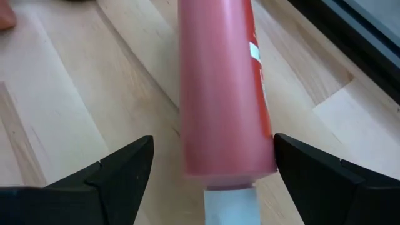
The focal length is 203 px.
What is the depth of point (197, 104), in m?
0.100
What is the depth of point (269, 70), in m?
0.158
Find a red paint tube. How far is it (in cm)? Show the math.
Position in the image: (223, 87)
Edges: (182, 116), (266, 107)
Size in the image = √((266 - 182)² + (116 - 107)²) = 84 px
Actual size ≈ 4.4 cm
Depth = focal length · actual size / size in the image = 203 · 4.4 / 84 = 10.6 cm
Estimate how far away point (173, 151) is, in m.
0.139
